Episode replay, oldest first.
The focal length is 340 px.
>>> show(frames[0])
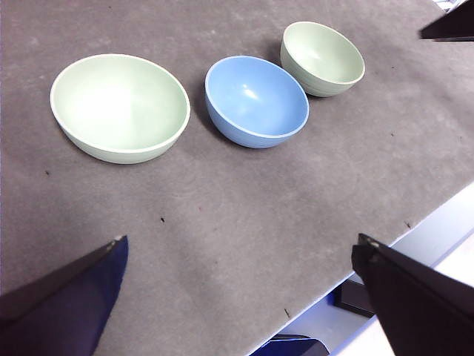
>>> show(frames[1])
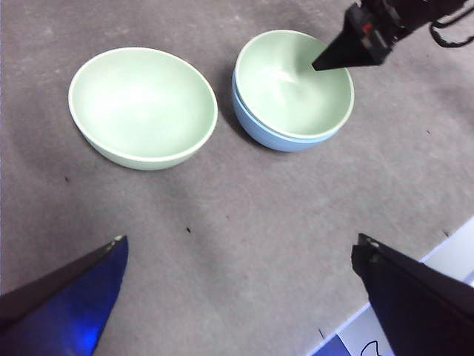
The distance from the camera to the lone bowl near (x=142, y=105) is 37.6 cm.
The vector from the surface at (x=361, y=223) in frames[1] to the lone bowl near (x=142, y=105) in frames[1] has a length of 28.6 cm.
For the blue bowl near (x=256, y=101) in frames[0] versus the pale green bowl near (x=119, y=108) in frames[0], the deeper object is the blue bowl.
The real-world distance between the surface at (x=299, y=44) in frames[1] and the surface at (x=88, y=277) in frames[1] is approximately 39.1 cm.
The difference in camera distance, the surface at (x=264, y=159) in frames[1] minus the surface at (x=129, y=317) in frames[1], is 11.9 cm.
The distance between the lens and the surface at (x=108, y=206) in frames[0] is 34.6 cm.
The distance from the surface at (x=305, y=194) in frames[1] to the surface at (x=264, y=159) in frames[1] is 6.5 cm.
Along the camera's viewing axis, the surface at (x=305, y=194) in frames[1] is 39.5 cm out.
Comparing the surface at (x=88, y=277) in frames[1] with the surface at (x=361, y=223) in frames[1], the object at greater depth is the surface at (x=361, y=223) in frames[1].
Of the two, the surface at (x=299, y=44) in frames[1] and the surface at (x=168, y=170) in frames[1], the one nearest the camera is the surface at (x=168, y=170) in frames[1].
